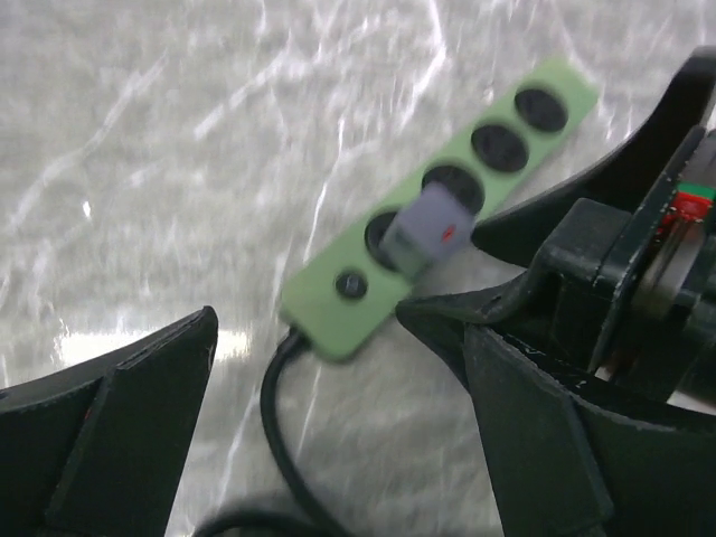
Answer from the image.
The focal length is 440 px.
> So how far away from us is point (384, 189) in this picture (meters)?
About 0.263 m
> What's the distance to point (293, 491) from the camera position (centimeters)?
About 19.6 cm
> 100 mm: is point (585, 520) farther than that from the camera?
No
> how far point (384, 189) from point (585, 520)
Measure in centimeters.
About 21.2 cm
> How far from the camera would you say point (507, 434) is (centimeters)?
About 10.6 cm
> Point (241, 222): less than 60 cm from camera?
Yes
